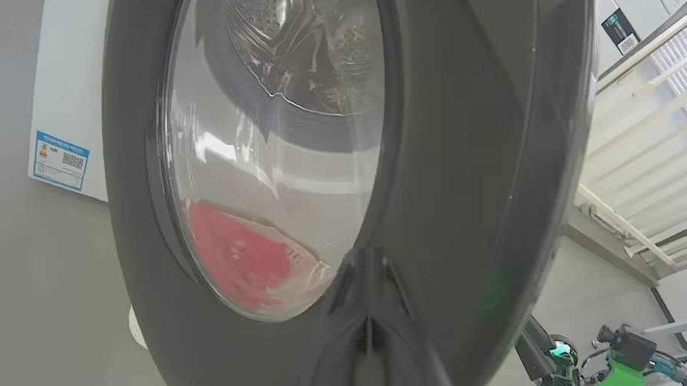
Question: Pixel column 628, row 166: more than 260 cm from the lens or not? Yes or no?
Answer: no

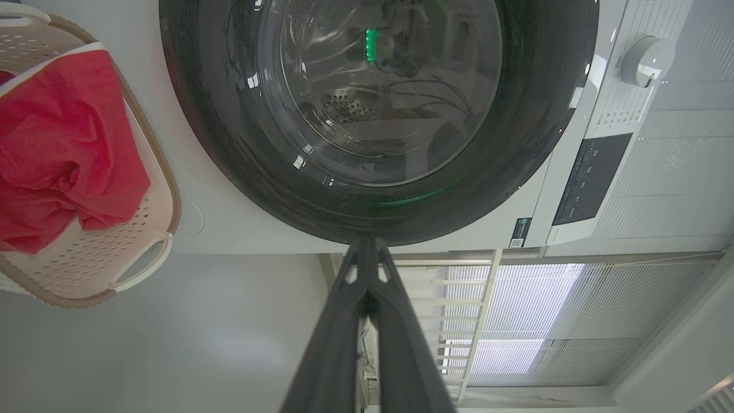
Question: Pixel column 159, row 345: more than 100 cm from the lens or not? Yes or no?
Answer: no

